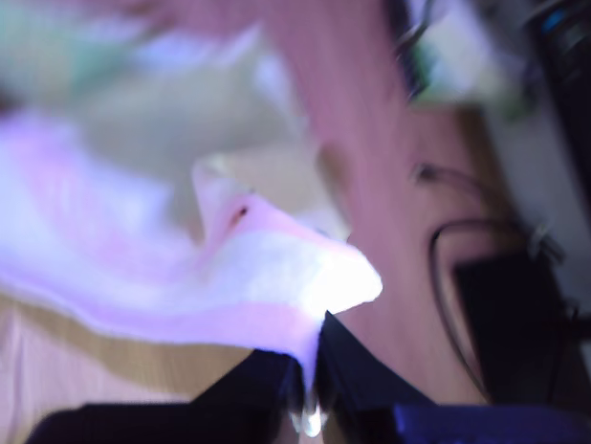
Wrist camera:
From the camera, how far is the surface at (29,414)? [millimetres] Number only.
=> 184
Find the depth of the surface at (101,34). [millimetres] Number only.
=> 246
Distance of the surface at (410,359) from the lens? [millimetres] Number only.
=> 324
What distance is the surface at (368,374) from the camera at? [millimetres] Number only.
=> 88
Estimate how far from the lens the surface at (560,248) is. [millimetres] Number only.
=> 470
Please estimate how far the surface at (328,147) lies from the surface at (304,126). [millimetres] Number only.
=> 25
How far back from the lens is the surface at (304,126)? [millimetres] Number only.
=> 323
